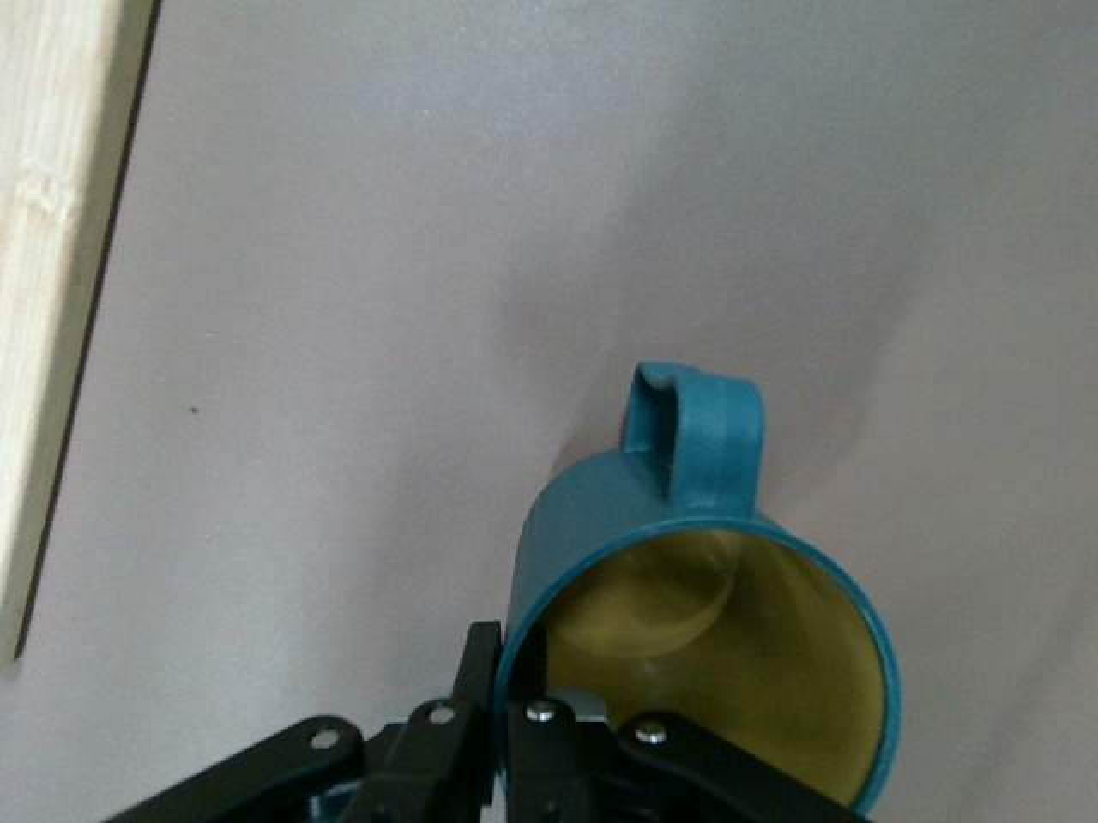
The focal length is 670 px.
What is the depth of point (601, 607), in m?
0.209
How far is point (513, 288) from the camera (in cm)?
22.3
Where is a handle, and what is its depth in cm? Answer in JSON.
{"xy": [699, 420], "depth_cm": 12.5}
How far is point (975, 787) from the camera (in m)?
0.266
